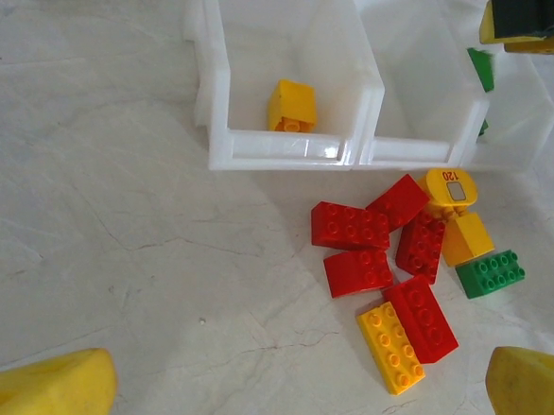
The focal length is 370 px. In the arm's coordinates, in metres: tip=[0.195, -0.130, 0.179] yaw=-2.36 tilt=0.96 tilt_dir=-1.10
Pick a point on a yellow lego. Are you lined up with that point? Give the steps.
Yellow lego: at (291, 105)
Spot straight below the gripper: (190, 388)
Gap right in the picture ≈ 0.049 m
Gap up in the picture ≈ 0.213 m
Picture right, in the arm's axes = (cos(yaw), sin(yaw)) = (cos(-2.36), sin(-2.36)) = (-0.710, -0.704)
Picture up, in the arm's axes = (-sin(yaw), cos(yaw)) = (0.704, -0.710)
Move = gap right × picture right + gap up × picture up = 0.049 × (-0.710, -0.704) + 0.213 × (0.704, -0.710) = (0.115, -0.186) m
Goal = tip + move = (0.195, -0.130) + (0.115, -0.186) = (0.310, -0.316) m
Length of the move = √(0.115² + (-0.186)²) = 0.219 m
Lined up (within 0.02 m)? 0.219 ≥ 0.02, so no
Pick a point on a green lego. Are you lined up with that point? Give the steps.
Green lego: at (491, 272)
Spot straight below the gripper: (190, 388)
Gap right in the picture ≈ 0.258 m
Gap up in the picture ≈ 0.101 m
Picture right, in the arm's axes = (cos(yaw), sin(yaw)) = (cos(-2.36), sin(-2.36)) = (-0.710, -0.704)
Picture up, in the arm's axes = (-sin(yaw), cos(yaw)) = (0.704, -0.710)
Move = gap right × picture right + gap up × picture up = 0.258 × (-0.710, -0.704) + 0.101 × (0.704, -0.710) = (-0.112, -0.253) m
Goal = tip + move = (0.195, -0.130) + (-0.112, -0.253) = (0.083, -0.383) m
Length of the move = √((-0.112)² + (-0.253)²) = 0.277 m
Lined up (within 0.02 m)? 0.277 ≥ 0.02, so no
